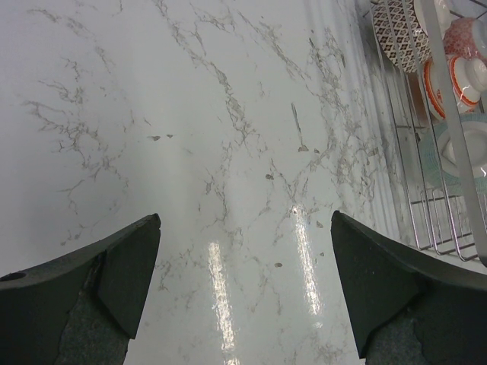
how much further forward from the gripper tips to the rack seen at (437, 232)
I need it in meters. 0.154
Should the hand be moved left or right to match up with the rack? right
